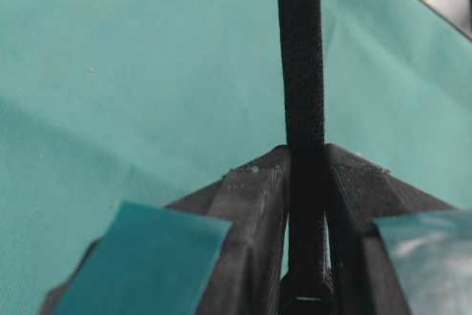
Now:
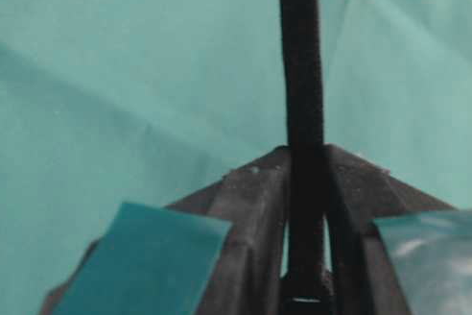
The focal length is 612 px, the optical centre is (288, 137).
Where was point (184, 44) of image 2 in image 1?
[168, 86]
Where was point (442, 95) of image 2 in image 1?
[424, 130]
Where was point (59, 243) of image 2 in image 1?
[43, 286]
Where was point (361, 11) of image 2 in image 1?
[343, 48]
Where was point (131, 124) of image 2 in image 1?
[116, 166]
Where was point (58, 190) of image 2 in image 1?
[42, 233]
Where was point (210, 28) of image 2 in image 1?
[194, 69]
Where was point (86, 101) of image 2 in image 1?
[71, 144]
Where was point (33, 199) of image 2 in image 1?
[17, 242]
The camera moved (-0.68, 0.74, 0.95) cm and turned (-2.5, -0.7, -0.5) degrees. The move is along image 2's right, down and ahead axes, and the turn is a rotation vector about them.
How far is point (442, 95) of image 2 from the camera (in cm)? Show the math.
In image 1: (424, 130)
Lens distortion: small
Corrected for the turn = (424, 130) rotated by (2.5, 0.7, 0.5) degrees = (432, 104)
Parallax in x = 432 - 442 = -10 px
Pixels from centre = 432 - 288 = 144 px
Depth = (focal length · move right - pixels from centre · move ahead) / parallax = (612 · (-0.68) - 144 · 0.95) / (-10) = (-416.16 - 136.8) / (-10) = -552.96 / (-10) = 55.3 cm
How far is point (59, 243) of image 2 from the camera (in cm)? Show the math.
In image 1: (43, 286)
Lens distortion: small
Corrected for the turn = (43, 286) rotated by (2.5, 0.7, 0.5) degrees = (53, 255)
Parallax in y = 255 - 243 = 12 px
Pixels from centre = 255 - 137 = 118 px
Depth = (focal length · move down - pixels from centre · move ahead) / parallax = (612 · 0.74 - 118 · 0.95) / 12 = (452.88 - 112.1) / 12 = 340.78 / 12 = 28.4 cm
